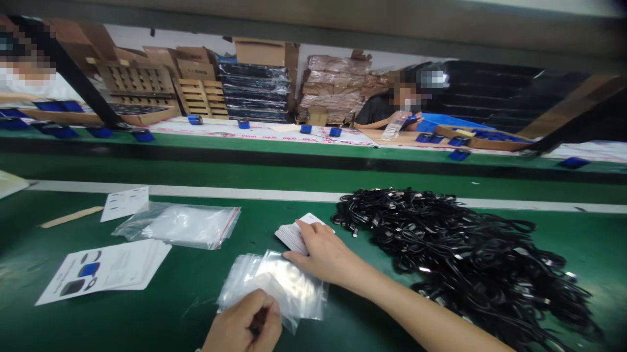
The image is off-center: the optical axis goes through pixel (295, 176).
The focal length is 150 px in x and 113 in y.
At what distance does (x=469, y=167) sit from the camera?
0.693 m

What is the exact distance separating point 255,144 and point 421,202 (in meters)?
0.639

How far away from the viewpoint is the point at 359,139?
80.0cm

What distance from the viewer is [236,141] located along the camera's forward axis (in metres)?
0.687

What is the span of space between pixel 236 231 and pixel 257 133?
0.631 m

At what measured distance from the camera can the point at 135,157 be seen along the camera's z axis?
677mm

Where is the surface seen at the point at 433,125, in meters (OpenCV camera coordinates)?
(1.075, -0.525, 1.196)

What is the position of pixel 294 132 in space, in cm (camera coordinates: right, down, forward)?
(-0.7, -31.0, 81.9)

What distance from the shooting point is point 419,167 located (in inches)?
28.52

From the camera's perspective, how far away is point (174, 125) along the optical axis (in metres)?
0.762

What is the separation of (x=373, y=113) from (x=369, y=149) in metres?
0.530

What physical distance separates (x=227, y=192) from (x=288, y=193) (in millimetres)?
157

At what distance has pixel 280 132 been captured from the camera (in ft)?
2.639

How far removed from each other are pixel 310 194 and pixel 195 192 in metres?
0.293

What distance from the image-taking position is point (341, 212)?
351 mm

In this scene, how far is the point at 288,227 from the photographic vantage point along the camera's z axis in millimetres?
288

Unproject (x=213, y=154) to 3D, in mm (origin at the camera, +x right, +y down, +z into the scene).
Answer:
(-358, -125, 667)

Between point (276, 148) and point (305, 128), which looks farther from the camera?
point (305, 128)

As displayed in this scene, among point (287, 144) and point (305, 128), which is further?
point (305, 128)

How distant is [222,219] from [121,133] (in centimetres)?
71.7
